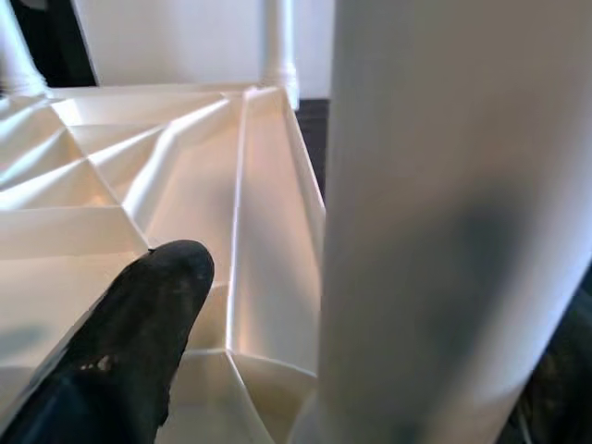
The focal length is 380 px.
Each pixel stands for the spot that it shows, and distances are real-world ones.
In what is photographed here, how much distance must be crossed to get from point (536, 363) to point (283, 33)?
0.474 m

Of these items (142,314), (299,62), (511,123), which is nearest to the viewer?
(511,123)

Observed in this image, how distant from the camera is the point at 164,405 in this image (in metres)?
0.070

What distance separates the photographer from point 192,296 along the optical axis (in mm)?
83

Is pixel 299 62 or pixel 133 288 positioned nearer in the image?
pixel 133 288

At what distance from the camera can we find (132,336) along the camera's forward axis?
0.062 meters

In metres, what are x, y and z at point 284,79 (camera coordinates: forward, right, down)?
(0.471, -0.015, -0.175)

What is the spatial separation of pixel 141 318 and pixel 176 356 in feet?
0.047

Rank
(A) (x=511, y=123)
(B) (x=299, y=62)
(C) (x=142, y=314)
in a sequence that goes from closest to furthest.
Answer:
(A) (x=511, y=123) → (C) (x=142, y=314) → (B) (x=299, y=62)

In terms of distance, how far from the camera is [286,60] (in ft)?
1.529

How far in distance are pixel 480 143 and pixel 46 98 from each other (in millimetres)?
522

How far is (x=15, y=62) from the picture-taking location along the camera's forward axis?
430 millimetres

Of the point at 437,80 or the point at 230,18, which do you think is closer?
the point at 437,80

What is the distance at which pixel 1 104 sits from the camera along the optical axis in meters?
0.400

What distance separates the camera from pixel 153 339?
0.216 ft

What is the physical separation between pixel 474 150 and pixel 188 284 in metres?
0.062

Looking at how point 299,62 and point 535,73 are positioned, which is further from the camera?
point 299,62

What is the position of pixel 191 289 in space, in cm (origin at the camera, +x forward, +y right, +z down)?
(8.2, -2.3, 1.6)

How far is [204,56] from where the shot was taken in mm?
510

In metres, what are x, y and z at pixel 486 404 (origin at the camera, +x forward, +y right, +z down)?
(0.064, 0.033, 0.032)

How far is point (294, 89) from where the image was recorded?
0.464 m
